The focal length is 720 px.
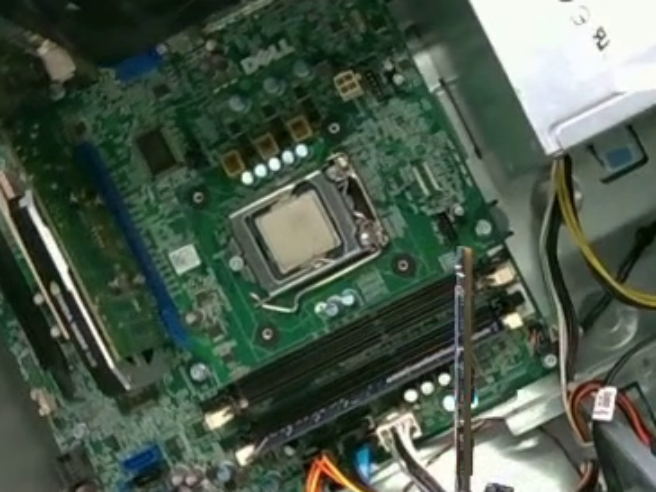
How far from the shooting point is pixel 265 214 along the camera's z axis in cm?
34.9

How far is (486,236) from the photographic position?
1.114ft

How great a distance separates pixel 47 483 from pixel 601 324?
0.909 feet

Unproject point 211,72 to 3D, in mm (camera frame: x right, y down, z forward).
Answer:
(-55, -84, 354)

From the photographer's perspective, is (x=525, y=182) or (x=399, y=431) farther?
(x=525, y=182)

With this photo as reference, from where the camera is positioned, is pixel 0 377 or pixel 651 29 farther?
pixel 0 377

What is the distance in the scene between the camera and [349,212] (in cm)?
34.3

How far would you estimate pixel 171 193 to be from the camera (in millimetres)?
361

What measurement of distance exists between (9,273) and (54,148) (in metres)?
0.078

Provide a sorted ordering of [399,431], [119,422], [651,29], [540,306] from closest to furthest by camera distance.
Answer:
1. [651,29]
2. [399,431]
3. [540,306]
4. [119,422]

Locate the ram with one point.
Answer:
(460, 356)

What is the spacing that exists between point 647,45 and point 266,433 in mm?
240

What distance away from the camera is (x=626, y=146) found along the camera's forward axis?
341 millimetres

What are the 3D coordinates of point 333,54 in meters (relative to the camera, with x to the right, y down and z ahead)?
(0.003, -0.093, 0.350)

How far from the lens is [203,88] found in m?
0.359

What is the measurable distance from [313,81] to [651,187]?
17.5 centimetres

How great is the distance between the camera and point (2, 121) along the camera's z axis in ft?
0.981

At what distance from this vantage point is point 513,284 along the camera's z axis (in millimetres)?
338
